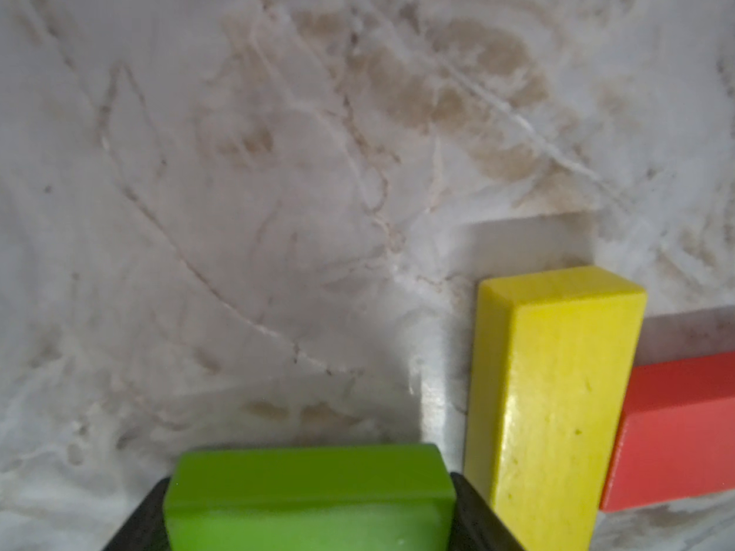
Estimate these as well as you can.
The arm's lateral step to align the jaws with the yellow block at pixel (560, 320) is 0.05 m to the right.
